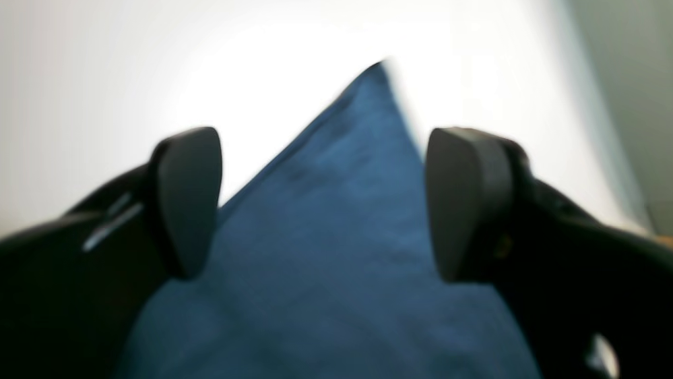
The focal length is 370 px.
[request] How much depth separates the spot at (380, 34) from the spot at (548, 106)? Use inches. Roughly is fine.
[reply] around 8 inches
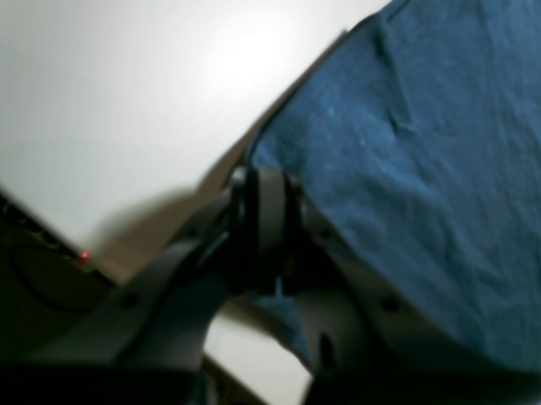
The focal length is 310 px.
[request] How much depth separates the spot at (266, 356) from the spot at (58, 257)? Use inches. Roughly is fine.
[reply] around 20 inches
